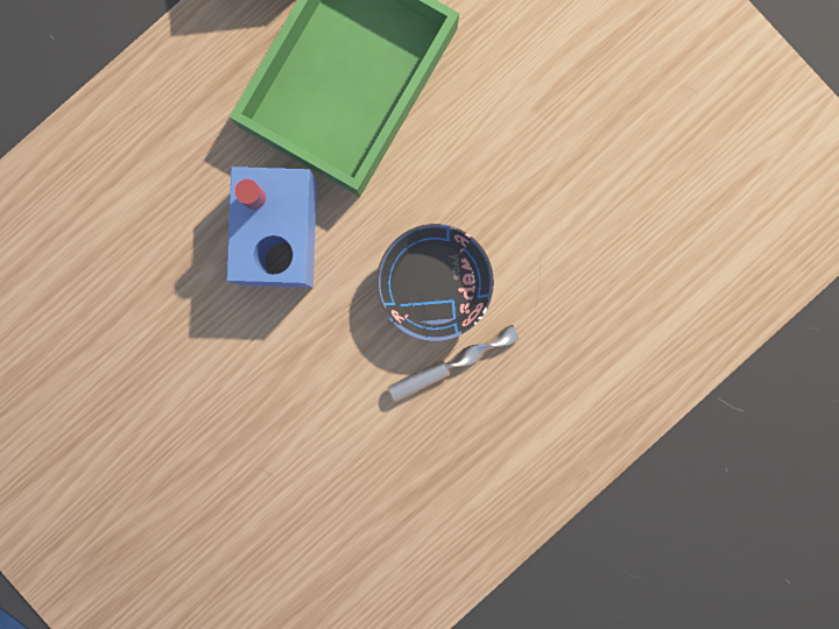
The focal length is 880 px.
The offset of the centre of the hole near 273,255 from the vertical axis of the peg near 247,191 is 39 mm.
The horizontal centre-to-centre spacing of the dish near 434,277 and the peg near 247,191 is 127 mm.
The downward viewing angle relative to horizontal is 88°.
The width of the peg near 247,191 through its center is 15 mm.
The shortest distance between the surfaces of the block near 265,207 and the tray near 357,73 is 5 mm.
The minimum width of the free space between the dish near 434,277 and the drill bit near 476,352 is 16 mm.
